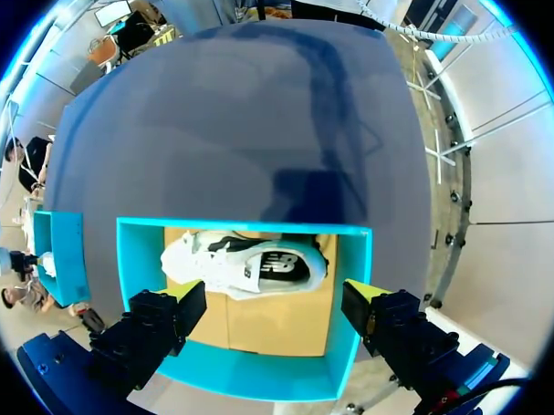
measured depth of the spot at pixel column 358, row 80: 0.37 metres
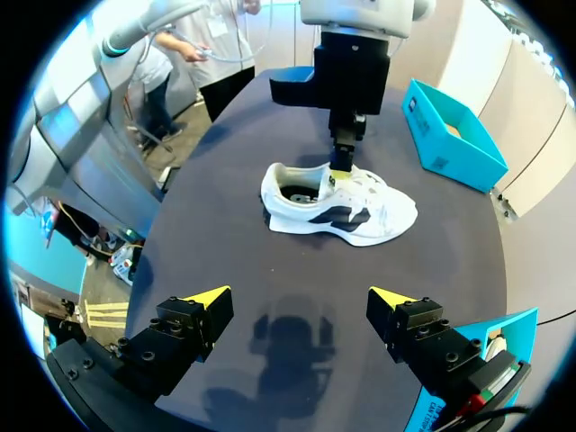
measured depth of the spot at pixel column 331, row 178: 0.27 metres
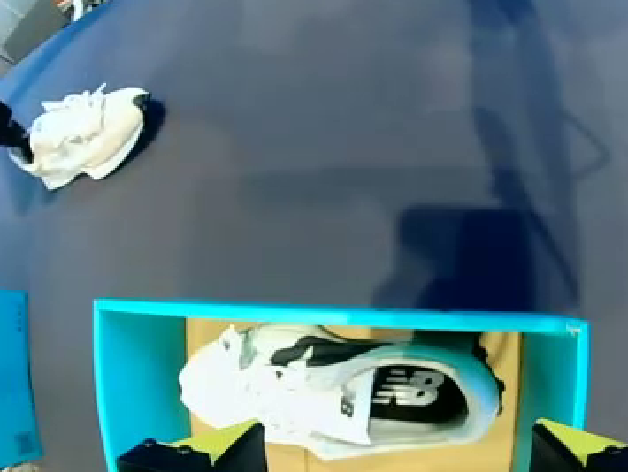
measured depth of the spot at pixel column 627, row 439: 0.24 metres
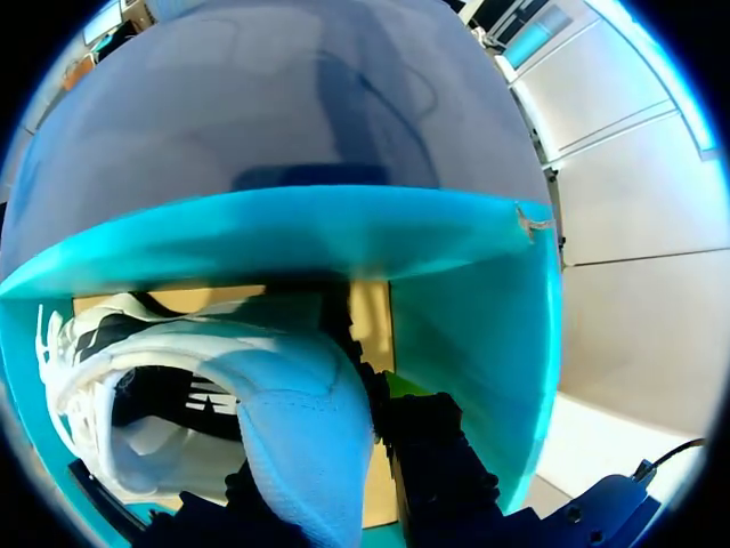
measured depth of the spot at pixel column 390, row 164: 0.19 metres
